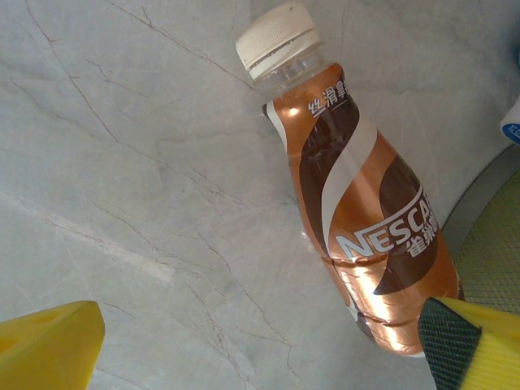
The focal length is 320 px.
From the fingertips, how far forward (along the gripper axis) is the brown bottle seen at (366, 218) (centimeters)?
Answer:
The brown bottle seen at (366, 218) is 4.2 cm ahead.
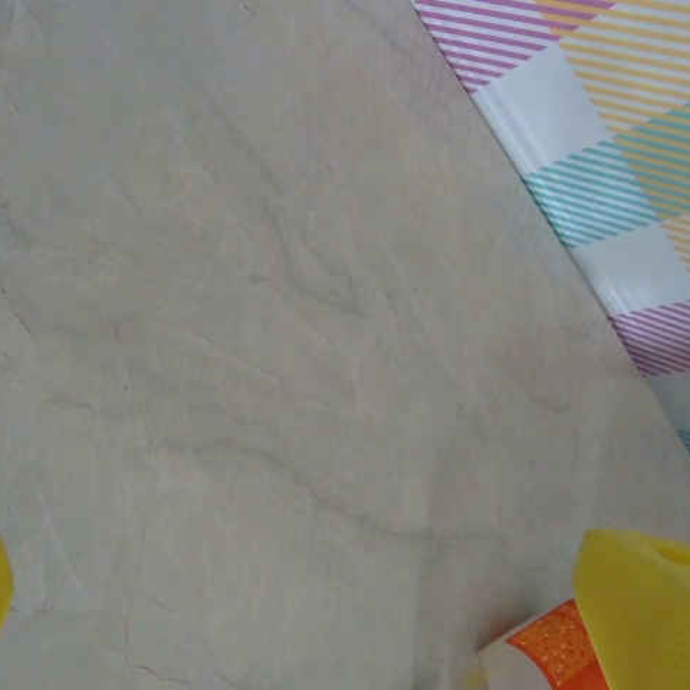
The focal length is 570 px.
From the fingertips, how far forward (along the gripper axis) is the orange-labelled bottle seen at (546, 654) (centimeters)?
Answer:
The orange-labelled bottle seen at (546, 654) is 16.3 cm ahead.
